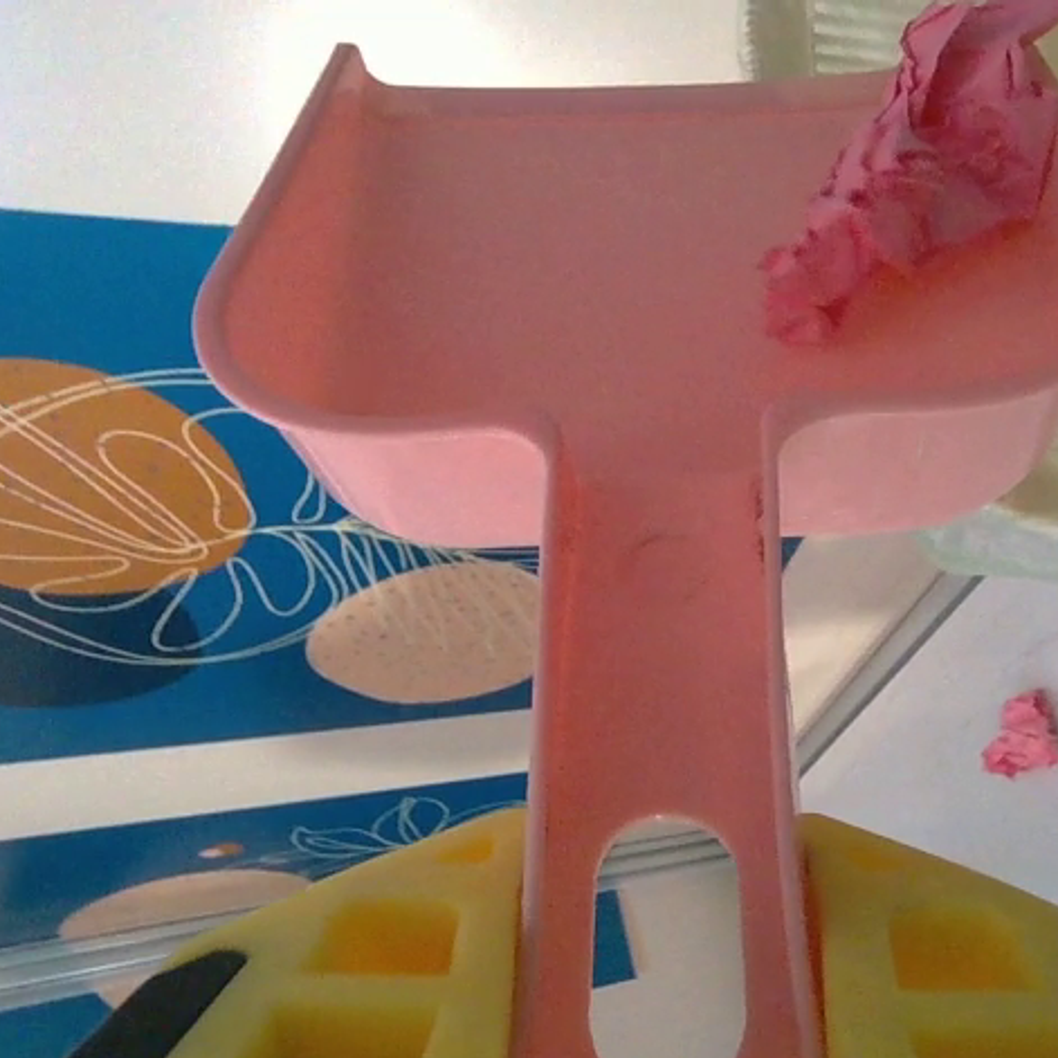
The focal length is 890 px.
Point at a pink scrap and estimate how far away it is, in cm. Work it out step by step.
Pixel: (946, 167)
Edges: (861, 129), (1011, 222)
Apparent size = sqrt((1011 - 861)**2 + (222 - 129)**2) = 176 px
True size ~ 3.2 cm
Depth = focal length * true size / apparent size = 890 * 3.2 / 176 = 16.2 cm
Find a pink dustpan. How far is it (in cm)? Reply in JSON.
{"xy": [481, 297], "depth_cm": 16.1}
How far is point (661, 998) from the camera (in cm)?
95.8
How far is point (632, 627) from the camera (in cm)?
9.6
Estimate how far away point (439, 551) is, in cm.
50.1
